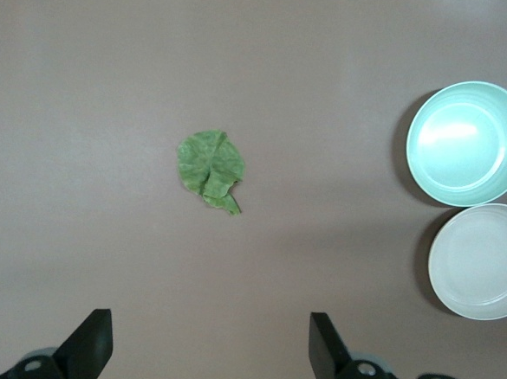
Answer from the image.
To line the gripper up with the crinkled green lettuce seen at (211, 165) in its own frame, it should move 2.6cm to the left and 8.7cm up.
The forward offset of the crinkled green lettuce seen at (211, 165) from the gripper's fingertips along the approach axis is 40.3cm.
